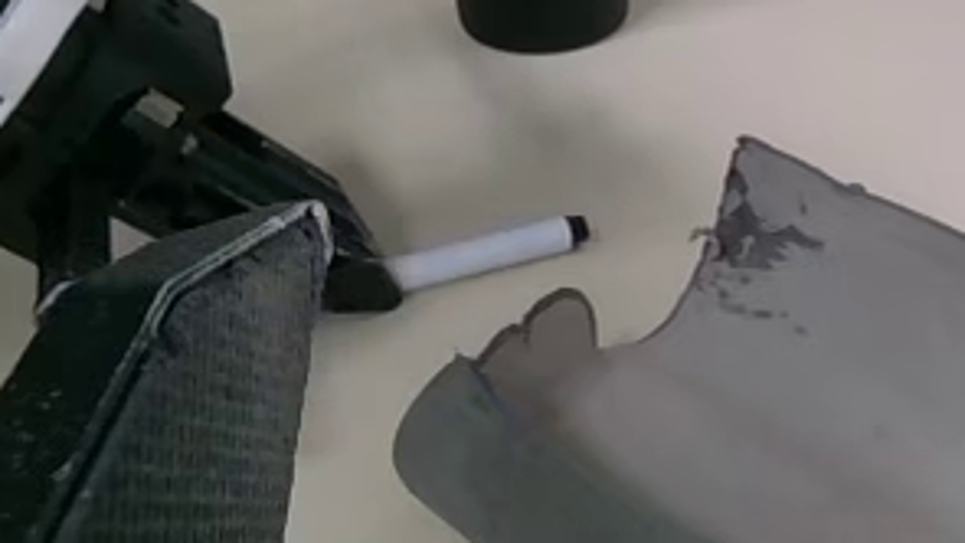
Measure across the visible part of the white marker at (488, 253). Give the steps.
Actual size ≈ 5.2 cm
Endpoints: (393, 277), (587, 229)
Apparent size = √((587 − 393)² + (277 − 229)²) = 200 px
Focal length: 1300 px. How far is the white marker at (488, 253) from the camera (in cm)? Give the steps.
Distance = focal length × actual size / apparent size = 1300 × 5.2 / 200 = 33.8 cm
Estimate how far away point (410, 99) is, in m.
0.413
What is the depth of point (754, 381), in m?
0.293
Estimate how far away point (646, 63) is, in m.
0.432
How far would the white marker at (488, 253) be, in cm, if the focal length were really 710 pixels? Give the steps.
Distance = focal length × actual size / apparent size = 710 × 5.2 / 200 = 18.5 cm
